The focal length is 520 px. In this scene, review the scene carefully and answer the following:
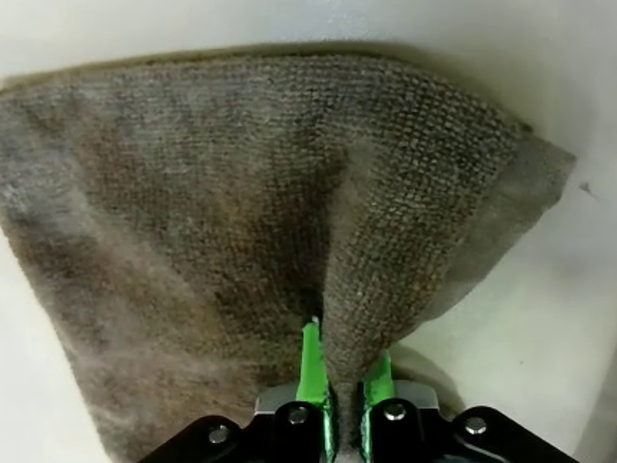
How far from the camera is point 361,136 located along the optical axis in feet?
0.358

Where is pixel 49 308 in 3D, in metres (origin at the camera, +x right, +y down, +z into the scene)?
(-0.085, 0.026, 0.156)

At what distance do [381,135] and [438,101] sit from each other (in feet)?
0.046

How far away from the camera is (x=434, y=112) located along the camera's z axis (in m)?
0.103

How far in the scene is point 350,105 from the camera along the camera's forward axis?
0.353 feet

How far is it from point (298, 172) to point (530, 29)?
0.210 ft

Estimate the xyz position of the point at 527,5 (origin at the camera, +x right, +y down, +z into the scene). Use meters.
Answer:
(0.050, -0.051, 0.105)

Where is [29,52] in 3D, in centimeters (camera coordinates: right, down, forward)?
(-8.2, -5.1, 13.1)

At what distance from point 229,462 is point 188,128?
0.247 ft

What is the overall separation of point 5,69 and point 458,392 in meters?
0.180

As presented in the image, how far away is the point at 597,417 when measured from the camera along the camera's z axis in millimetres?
167

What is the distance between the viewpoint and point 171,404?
17.1cm

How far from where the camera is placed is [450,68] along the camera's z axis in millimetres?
116

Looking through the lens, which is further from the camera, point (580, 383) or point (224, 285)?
point (580, 383)

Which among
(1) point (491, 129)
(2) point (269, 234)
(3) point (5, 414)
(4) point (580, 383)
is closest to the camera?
(1) point (491, 129)

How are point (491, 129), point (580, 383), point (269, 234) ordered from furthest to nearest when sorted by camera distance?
point (580, 383) → point (269, 234) → point (491, 129)

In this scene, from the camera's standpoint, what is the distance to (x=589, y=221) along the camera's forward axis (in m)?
0.129

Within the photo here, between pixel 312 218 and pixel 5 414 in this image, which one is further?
pixel 5 414

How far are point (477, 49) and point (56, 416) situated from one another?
238mm

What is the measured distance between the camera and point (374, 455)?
90mm

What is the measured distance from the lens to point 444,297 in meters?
0.146
